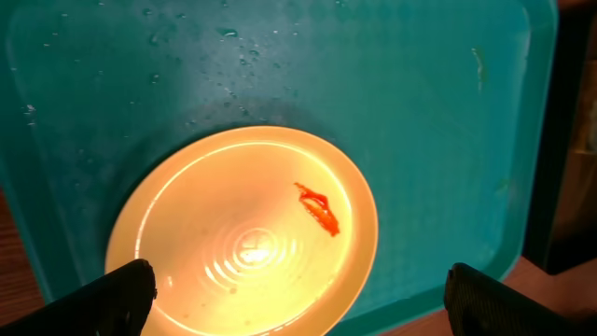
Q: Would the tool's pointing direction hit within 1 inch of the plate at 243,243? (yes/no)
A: No
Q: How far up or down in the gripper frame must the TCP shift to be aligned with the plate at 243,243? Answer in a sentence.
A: The gripper should go 2.9 inches down.
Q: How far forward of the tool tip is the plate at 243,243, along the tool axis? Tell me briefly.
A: The plate at 243,243: 4.1 inches.
